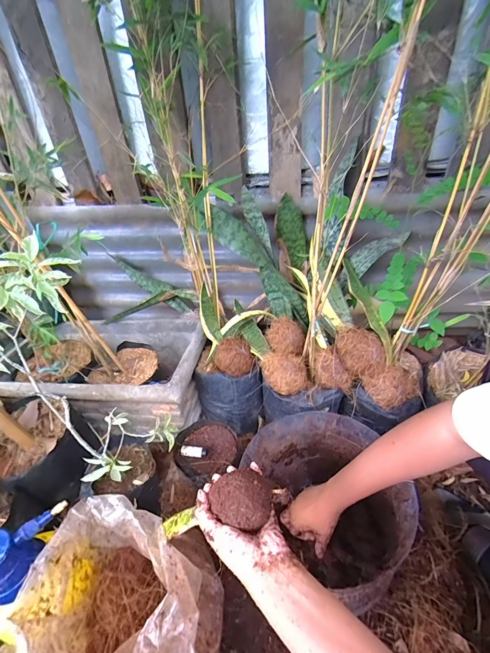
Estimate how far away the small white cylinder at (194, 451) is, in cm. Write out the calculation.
Edges: (179, 450), (206, 453)
Real span ≈ 5.8 cm
Apparent span = sqrt((206 - 179)^2 + (453 - 450)^2) = 27 px
Focal length ≈ 310 px
Distance from the camera = focal length * real span / apparent span = 310 * 5.8 / 27 = 66.6 cm
